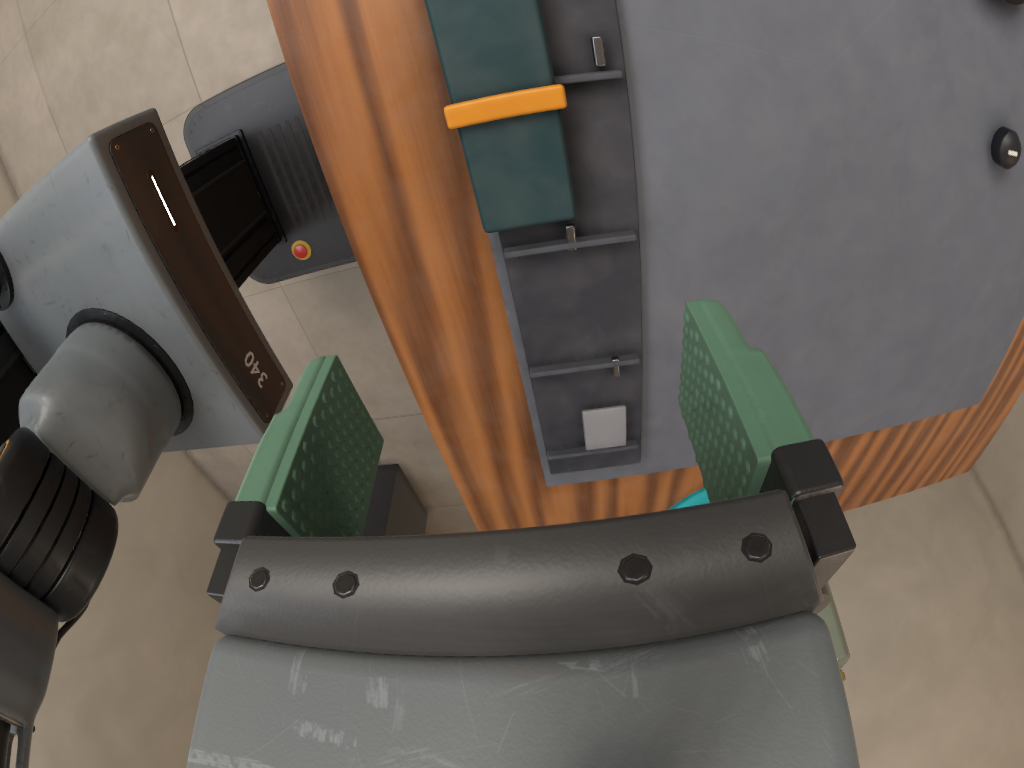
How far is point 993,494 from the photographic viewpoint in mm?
1756

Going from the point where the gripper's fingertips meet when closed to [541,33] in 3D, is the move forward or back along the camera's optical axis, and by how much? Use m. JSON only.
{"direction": "forward", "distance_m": 0.118}

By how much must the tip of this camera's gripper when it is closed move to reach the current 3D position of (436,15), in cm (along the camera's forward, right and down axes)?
(10.8, -5.1, -24.4)

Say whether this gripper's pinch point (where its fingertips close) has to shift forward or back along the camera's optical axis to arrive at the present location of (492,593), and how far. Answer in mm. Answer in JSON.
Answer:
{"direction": "back", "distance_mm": 71}

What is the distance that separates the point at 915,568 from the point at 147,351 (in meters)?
3.086

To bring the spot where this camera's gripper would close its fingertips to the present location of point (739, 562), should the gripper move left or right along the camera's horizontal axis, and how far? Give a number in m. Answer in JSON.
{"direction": "right", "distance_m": 0.030}

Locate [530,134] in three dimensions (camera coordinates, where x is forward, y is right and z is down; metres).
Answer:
(0.300, 0.013, -0.179)

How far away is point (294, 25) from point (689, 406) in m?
0.390

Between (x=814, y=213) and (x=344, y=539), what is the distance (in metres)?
0.465

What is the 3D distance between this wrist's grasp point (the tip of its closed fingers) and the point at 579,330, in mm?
326

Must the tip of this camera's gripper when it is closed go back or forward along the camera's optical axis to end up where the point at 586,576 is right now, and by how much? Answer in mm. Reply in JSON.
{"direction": "back", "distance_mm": 72}

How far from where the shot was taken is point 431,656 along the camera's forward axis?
55 millimetres

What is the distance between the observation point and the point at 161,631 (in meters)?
1.402

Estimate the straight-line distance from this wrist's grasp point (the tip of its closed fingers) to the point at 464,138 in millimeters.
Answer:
248

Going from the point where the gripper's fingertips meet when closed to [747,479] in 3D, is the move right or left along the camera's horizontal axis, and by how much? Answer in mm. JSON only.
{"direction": "right", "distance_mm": 44}

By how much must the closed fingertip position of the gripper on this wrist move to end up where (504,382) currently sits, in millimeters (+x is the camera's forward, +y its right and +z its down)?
(389, -9, 0)

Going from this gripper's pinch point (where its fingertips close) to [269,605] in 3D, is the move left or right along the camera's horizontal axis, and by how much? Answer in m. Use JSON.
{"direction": "left", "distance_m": 0.040}

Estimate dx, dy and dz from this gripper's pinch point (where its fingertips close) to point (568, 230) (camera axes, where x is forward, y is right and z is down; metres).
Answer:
(0.234, 0.045, -0.124)

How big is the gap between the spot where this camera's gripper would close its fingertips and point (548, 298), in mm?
302

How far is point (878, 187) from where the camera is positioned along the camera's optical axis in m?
0.328
